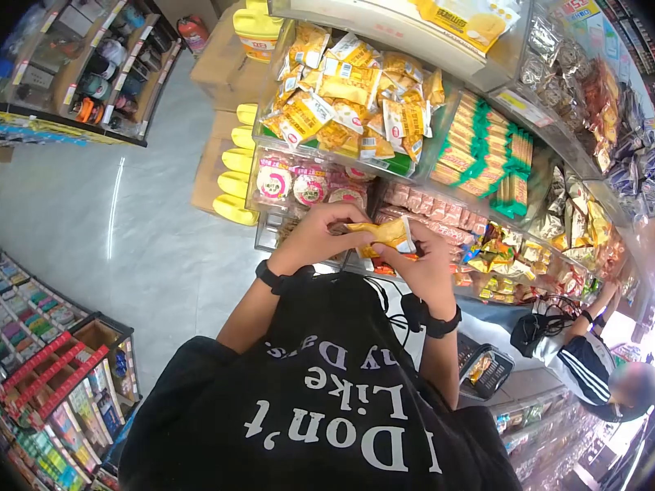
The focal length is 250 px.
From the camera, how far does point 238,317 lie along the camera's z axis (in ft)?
1.157

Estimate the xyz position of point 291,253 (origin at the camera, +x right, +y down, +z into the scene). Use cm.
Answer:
(-5.2, 1.2, 36.2)

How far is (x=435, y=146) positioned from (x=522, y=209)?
27.9 cm

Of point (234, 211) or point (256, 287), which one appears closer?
point (256, 287)

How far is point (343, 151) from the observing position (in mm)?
433

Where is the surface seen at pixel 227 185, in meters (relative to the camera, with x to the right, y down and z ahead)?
(-0.308, -0.185, 0.720)

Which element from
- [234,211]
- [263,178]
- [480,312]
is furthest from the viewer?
[480,312]

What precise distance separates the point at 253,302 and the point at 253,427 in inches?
7.77

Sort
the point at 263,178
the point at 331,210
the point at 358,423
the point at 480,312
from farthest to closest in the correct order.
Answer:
the point at 480,312 > the point at 263,178 > the point at 331,210 > the point at 358,423

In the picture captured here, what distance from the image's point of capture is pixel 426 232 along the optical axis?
32.2 centimetres

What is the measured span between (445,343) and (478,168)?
354mm

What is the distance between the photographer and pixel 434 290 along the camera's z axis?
1.060ft

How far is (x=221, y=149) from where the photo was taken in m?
0.870

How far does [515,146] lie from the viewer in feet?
1.406

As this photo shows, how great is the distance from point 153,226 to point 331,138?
1.441 metres

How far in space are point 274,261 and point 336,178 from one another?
11.91 inches

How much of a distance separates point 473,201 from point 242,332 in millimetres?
579

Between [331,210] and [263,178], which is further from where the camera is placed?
[263,178]

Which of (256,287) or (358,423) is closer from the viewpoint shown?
(358,423)

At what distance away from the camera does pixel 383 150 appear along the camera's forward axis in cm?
40.9

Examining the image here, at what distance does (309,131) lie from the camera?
1.150ft

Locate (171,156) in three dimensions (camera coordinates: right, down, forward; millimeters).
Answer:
(-867, -498, 1145)

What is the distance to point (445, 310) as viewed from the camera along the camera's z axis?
32.4cm
